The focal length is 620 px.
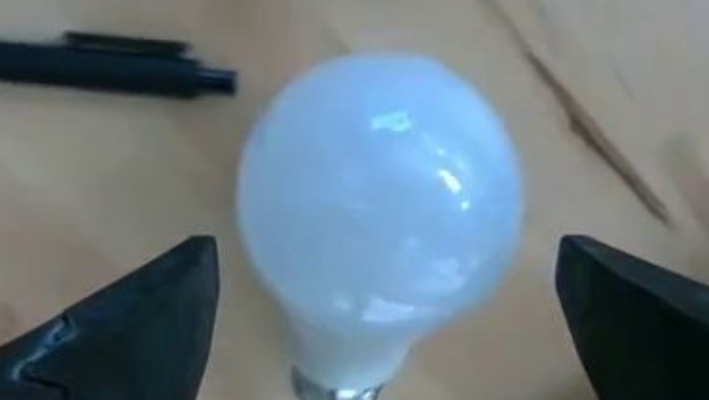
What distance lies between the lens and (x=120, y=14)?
0.465ft

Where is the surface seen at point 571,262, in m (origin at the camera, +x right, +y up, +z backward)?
(0.035, -0.010, -0.102)

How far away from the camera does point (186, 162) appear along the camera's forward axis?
0.526ft

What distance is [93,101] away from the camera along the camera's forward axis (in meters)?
0.151

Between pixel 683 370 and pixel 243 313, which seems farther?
pixel 243 313

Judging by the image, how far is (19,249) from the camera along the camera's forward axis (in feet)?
0.560

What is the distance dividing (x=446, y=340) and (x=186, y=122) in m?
0.102

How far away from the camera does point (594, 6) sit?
0.145 meters

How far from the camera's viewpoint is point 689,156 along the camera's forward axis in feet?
0.542

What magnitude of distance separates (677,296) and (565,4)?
0.288 feet

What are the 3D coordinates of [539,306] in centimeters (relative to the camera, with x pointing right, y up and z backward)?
(5.5, -3.1, -18.7)

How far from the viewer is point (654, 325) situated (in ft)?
0.264

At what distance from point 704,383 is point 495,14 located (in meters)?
0.098

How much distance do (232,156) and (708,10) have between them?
12.3 centimetres

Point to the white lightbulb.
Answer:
(380, 218)

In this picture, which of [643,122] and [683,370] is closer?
[683,370]

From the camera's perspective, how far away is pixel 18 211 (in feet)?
0.540
